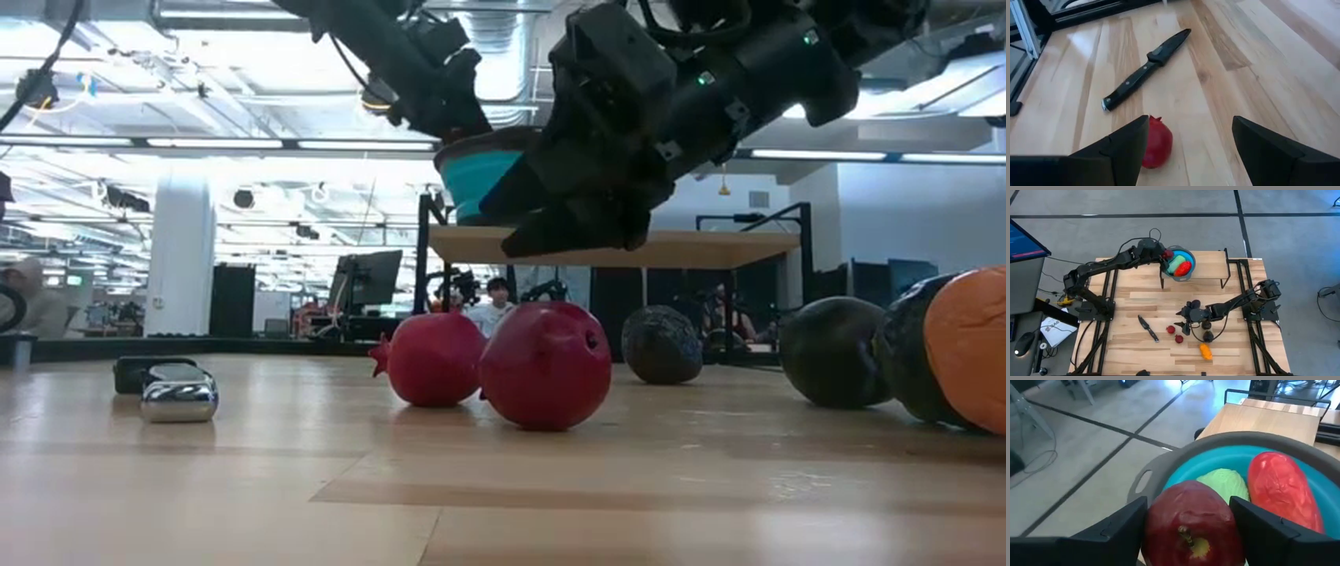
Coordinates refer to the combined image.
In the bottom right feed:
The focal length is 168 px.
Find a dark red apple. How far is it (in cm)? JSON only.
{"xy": [1190, 524], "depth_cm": 7.7}
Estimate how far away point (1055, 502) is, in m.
1.598
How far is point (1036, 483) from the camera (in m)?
1.811
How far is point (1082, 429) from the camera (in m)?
2.415
